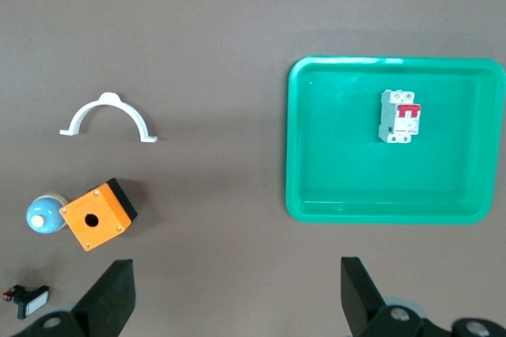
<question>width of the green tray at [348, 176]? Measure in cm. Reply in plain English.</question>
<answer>Looks like 33.0 centimeters.</answer>
